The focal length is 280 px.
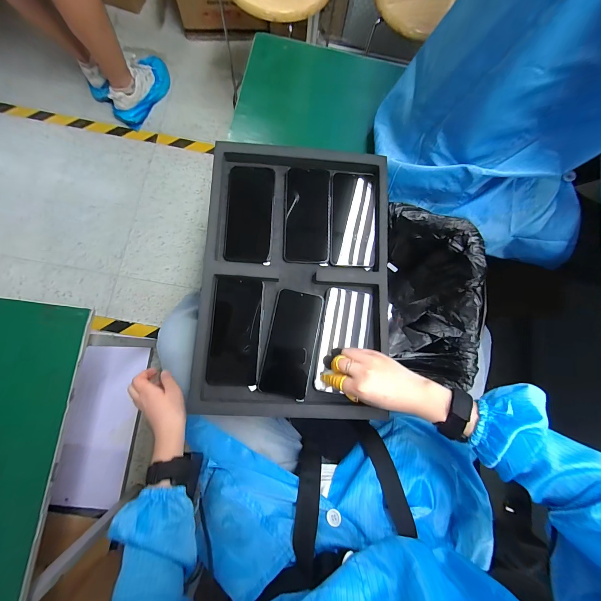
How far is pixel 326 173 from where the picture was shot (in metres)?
0.493

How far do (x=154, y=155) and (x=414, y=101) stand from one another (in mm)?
1012

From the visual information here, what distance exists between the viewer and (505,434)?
0.972ft

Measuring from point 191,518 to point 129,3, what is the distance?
1741mm

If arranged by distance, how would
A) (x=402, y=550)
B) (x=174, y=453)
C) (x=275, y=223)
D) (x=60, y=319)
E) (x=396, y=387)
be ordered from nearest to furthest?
1. (x=402, y=550)
2. (x=396, y=387)
3. (x=174, y=453)
4. (x=275, y=223)
5. (x=60, y=319)

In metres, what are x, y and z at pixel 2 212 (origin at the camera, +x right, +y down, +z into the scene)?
(-1.081, -0.321, 1.031)

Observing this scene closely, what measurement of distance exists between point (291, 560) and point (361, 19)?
1.643m

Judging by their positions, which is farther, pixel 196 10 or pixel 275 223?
pixel 196 10

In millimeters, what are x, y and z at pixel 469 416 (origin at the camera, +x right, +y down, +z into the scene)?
(194, 133, 326)

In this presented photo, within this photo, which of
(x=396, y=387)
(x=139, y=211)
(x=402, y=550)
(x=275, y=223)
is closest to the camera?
(x=402, y=550)

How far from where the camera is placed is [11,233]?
102.3cm

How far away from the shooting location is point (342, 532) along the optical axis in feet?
1.216

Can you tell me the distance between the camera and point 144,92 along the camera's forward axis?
3.623 ft

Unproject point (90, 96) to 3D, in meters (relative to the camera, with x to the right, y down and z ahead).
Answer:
(-0.818, -0.796, 1.108)

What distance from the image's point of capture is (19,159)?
107.4 cm

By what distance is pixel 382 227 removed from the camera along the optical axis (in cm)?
46.6

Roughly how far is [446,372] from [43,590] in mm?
852

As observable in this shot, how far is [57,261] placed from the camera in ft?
3.332

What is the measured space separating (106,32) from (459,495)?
58.10 inches

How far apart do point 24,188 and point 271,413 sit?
1.305 meters

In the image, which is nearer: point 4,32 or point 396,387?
point 396,387

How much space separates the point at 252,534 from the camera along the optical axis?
0.390m

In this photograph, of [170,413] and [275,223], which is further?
[275,223]
